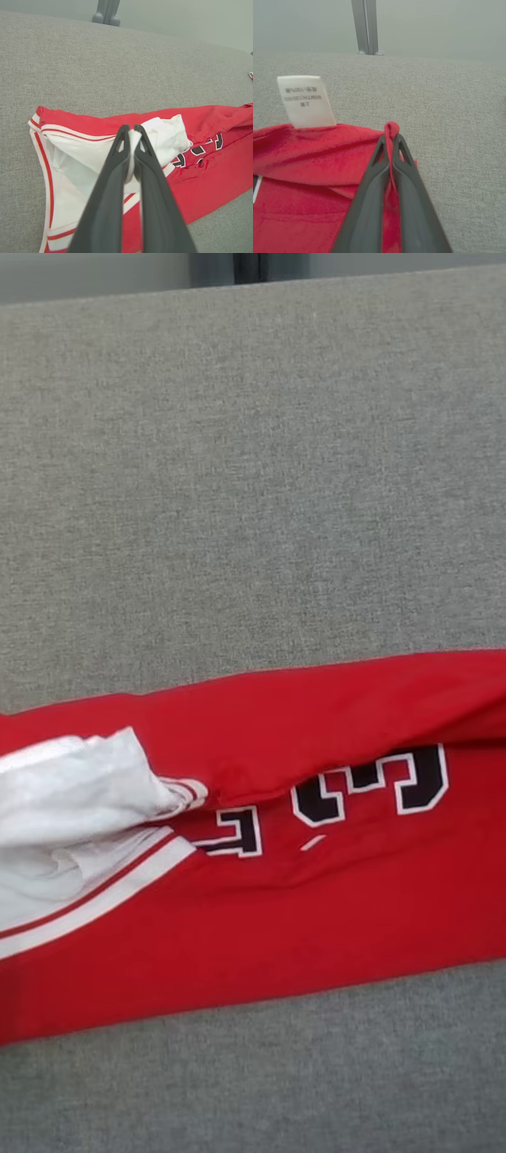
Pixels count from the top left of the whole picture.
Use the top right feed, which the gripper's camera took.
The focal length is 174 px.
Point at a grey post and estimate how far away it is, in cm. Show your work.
Location: (366, 26)
Endpoints: (355, 29), (377, 26)
Span in the image = sqrt((377 - 355)^2 + (29 - 26)^2) = 22 px
Physical span ≈ 7.8 cm
Depth = focal length * physical span / span in the image = 174 * 7.8 / 22 = 61.7 cm
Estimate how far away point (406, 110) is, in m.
0.223
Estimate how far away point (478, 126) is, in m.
0.205
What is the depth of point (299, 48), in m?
0.683
